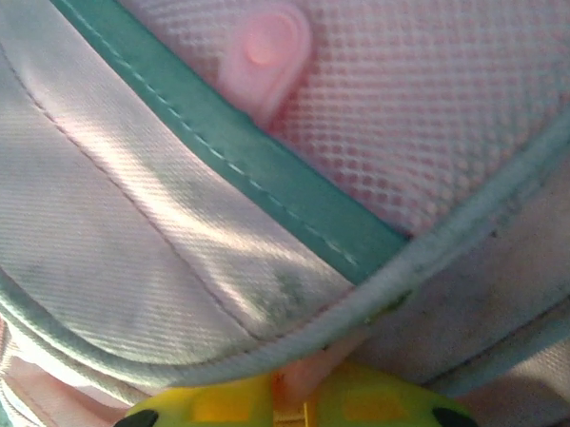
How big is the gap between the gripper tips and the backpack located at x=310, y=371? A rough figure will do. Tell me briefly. roughly 2 cm
